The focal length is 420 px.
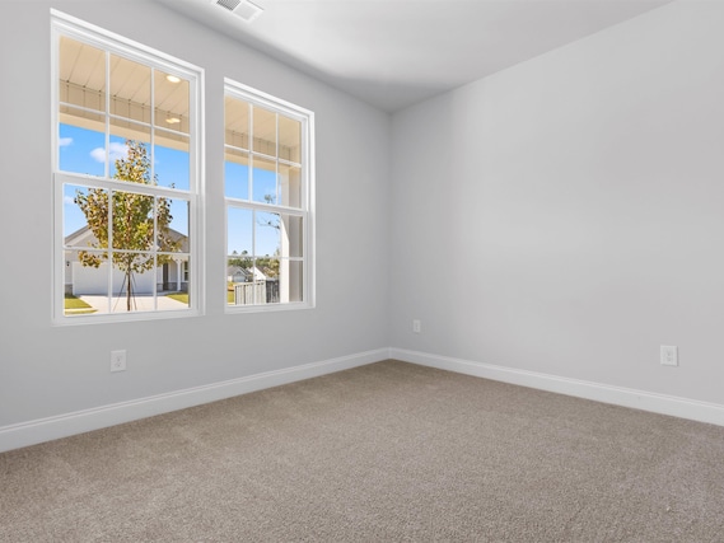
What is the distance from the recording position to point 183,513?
62.6 inches

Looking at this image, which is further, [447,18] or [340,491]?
[447,18]

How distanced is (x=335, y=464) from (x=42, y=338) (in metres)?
1.71

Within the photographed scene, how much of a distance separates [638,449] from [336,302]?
8.26ft

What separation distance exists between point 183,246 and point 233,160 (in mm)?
807

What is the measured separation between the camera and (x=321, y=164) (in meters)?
3.84

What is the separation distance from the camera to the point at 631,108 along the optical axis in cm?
294

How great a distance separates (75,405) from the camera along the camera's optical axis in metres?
2.35

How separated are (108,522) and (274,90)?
10.1ft

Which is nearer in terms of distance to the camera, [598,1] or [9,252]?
[9,252]

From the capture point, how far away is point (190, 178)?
2977 millimetres

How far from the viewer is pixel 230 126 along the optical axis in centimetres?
329

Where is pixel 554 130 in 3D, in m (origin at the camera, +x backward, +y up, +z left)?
(-3.33, 1.11, -1.51)

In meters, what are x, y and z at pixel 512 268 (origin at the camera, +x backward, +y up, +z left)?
(-3.58, 0.02, -1.27)

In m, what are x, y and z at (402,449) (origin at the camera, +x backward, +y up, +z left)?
(-2.19, -0.93, -0.21)

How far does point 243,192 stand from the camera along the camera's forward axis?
335cm

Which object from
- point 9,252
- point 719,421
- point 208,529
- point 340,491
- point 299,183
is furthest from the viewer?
point 299,183

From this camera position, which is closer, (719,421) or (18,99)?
(18,99)

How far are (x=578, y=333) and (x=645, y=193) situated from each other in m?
1.09

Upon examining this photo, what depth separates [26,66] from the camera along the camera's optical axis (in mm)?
2205

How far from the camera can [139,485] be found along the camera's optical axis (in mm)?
1790

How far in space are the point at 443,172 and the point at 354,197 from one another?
0.89m

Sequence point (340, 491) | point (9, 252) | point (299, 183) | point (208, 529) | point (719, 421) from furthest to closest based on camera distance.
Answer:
point (299, 183) → point (719, 421) → point (9, 252) → point (340, 491) → point (208, 529)
